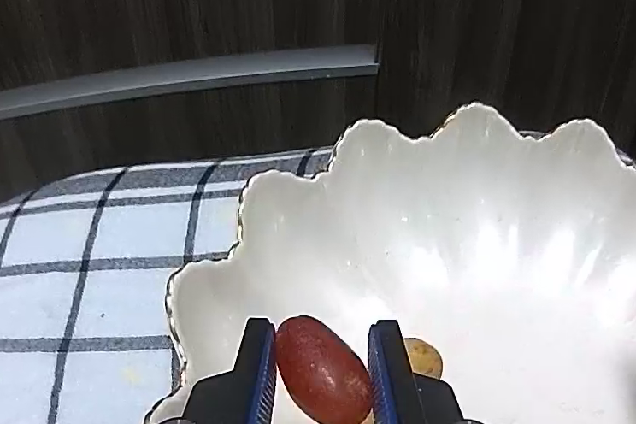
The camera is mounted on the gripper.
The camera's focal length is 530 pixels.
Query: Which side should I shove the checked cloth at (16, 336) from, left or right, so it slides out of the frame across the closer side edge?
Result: right
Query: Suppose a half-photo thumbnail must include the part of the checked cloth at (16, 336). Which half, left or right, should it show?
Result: left
